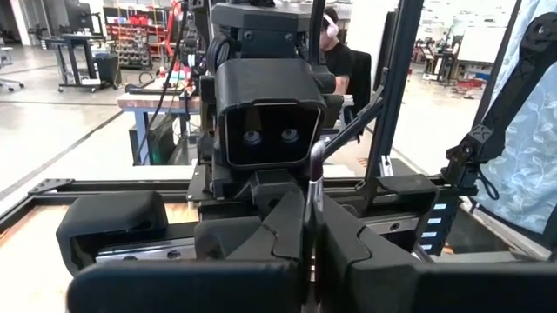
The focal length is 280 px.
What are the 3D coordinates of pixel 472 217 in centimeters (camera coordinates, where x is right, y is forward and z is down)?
(143.7, 208.8, 44.0)

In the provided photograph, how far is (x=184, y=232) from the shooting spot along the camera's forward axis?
0.148 meters

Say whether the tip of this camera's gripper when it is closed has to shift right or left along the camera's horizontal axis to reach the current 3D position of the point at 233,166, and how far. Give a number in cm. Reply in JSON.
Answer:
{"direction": "left", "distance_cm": 3.5}

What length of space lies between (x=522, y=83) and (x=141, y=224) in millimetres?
714

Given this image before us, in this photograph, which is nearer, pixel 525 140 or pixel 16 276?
pixel 16 276

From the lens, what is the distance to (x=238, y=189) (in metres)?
0.151

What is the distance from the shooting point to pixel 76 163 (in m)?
2.577

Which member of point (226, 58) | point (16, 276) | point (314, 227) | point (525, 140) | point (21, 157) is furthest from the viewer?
point (21, 157)

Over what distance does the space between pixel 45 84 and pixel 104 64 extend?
1.274 meters

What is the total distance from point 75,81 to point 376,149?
19.227ft

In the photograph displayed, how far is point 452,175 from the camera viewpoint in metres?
0.708

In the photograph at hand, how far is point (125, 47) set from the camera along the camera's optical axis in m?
5.118

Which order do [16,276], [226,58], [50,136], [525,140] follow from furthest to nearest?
1. [50,136]
2. [525,140]
3. [16,276]
4. [226,58]

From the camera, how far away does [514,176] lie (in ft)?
6.076

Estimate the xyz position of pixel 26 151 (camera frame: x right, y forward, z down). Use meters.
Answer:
(-2.470, 2.711, -0.071)

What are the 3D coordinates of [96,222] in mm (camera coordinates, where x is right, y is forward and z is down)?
(-80, 122, 28)

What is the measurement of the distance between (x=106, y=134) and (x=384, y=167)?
135.89 inches

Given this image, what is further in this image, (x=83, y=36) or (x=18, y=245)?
(x=83, y=36)

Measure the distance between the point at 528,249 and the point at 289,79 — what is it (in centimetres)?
231.7

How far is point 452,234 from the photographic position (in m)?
1.887

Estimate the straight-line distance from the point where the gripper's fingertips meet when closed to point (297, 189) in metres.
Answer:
0.039

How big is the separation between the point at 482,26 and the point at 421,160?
11.041 feet

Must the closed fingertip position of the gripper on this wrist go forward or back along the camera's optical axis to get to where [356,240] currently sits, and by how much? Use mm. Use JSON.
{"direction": "back", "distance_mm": 43}

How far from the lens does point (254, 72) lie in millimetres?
137

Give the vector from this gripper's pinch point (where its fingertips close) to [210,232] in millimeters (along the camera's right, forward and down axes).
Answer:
(-40, 12, 13)

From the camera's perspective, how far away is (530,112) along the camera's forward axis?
1737 millimetres

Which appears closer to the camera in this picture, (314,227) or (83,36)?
(314,227)
